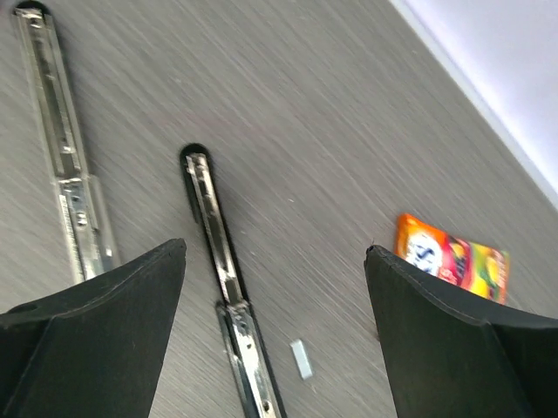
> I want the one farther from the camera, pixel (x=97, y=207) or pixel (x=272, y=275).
pixel (x=272, y=275)
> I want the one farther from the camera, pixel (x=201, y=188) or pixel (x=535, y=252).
pixel (x=535, y=252)
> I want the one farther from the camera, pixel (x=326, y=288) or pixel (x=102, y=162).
pixel (x=326, y=288)
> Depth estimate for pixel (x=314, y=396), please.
13 in
